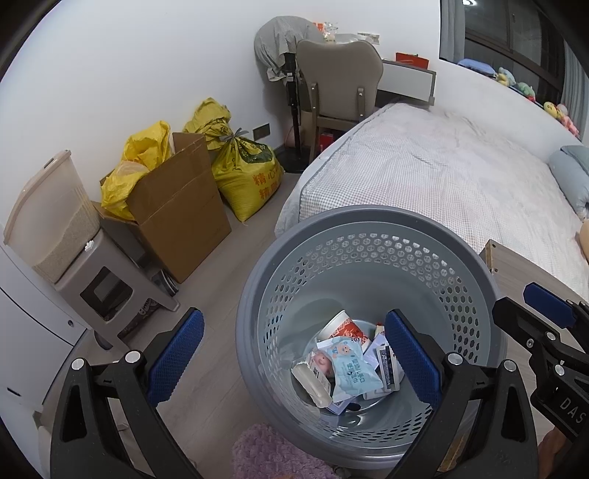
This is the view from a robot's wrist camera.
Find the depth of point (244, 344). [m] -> 0.159 m from the camera.
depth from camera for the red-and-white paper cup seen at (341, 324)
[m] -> The camera is 0.354 m from the red-and-white paper cup seen at (341, 324).
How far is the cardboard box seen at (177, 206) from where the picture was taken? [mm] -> Roughly 772 mm from the viewpoint.
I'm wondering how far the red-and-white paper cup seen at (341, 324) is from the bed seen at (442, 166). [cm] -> Around 56.2 cm.
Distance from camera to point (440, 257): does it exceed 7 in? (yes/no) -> yes
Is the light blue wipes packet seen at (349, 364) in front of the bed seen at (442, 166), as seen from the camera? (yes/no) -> yes
